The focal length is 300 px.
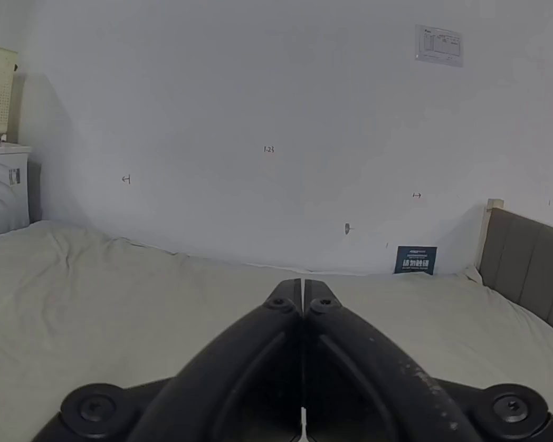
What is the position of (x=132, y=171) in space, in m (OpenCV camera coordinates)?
(-0.648, -0.195, 1.242)

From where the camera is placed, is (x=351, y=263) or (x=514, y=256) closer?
(x=514, y=256)

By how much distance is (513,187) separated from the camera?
1061 mm

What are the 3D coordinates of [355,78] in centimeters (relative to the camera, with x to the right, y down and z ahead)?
(30.6, -55.2, 104.5)

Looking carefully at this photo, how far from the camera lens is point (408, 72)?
1012 mm

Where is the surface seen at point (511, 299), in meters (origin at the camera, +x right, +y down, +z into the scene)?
(0.770, 0.316, 0.799)

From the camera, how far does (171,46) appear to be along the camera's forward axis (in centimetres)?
109.2

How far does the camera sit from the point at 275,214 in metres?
1.205

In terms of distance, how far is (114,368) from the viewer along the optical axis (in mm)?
537

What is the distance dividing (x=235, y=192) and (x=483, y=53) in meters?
1.244

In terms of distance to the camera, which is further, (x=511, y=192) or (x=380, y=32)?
(x=511, y=192)

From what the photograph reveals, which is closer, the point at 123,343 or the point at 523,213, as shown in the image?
the point at 123,343

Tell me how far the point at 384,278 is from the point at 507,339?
55.1 cm

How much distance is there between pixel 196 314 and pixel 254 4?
3.826 feet

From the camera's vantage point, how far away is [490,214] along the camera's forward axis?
40.13 inches

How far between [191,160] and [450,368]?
3.733ft

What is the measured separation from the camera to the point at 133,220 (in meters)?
1.292

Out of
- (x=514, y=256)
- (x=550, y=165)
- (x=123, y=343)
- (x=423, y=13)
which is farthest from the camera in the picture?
(x=550, y=165)

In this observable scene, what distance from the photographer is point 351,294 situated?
1.002 m

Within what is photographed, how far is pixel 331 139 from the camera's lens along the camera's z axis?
1114mm

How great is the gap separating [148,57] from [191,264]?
0.902m

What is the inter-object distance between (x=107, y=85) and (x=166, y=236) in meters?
0.750

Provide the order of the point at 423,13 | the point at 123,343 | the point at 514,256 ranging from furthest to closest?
the point at 423,13 → the point at 514,256 → the point at 123,343
